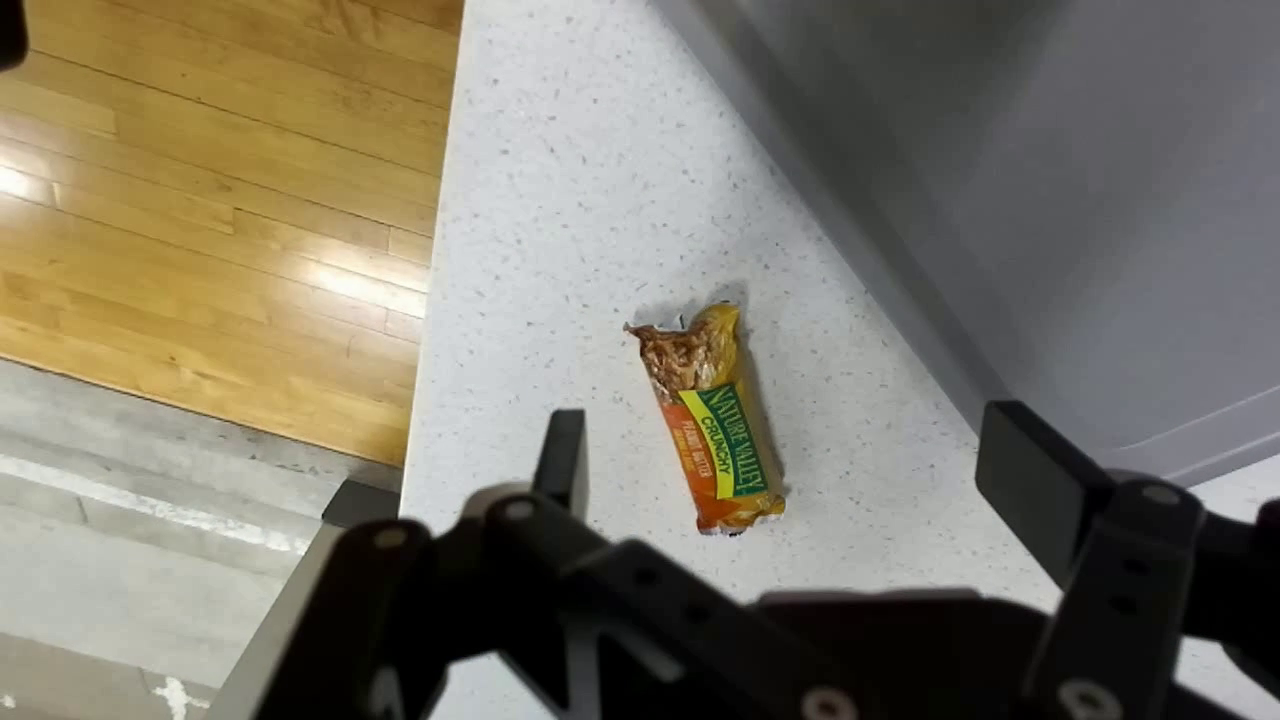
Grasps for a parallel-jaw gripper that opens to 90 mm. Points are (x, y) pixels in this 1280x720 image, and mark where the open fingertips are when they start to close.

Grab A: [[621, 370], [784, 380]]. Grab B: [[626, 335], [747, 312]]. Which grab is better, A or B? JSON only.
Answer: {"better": "A", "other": "off_balance"}

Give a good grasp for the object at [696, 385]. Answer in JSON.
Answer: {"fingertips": [[656, 426], [781, 403]]}

